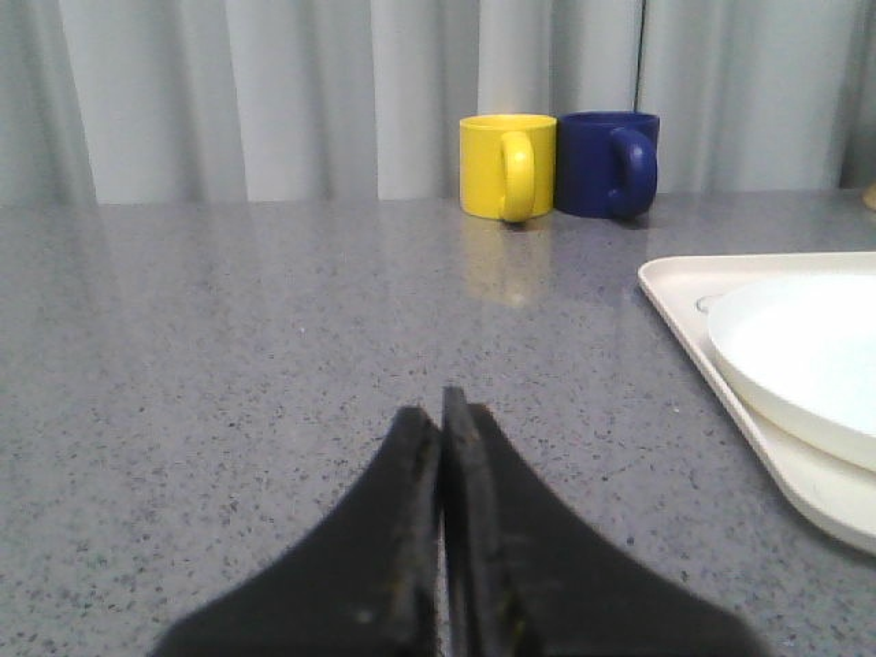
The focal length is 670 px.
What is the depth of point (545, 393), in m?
0.32
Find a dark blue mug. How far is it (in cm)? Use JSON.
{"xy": [607, 149], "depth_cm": 56.7}
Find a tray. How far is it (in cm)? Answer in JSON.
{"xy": [828, 489], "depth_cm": 24.7}
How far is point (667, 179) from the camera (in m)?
0.67
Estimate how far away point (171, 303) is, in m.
0.44
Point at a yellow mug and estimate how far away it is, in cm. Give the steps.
Pixel: (507, 149)
Endpoints: (460, 167), (553, 167)
Size in the image = 553 − 460 = 93 px
Physical size ≈ 8.3 cm
Depth = focal length × physical size ÷ size in the image = 670 × 8.3 ÷ 93 = 59.8 cm
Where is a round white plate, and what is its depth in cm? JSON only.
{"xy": [791, 338], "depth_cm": 35.7}
